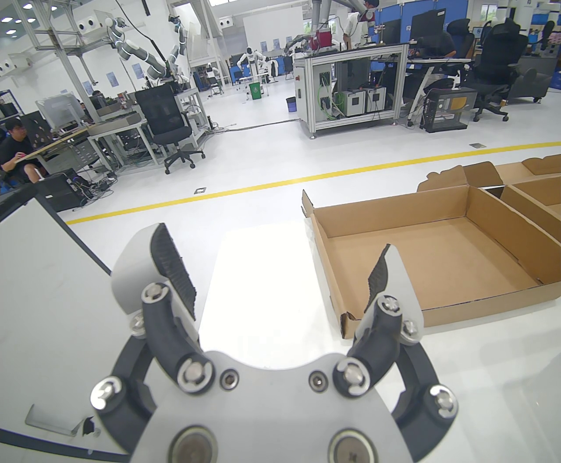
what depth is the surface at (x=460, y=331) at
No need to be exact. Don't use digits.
twenty-five centimetres
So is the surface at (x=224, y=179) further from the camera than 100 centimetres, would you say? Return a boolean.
true
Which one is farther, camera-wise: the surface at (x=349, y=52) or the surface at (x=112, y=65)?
the surface at (x=112, y=65)
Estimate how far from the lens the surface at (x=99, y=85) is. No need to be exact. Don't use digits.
three hundred fifty-nine centimetres
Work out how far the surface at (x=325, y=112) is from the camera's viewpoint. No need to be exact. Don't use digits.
two hundred ninety-one centimetres
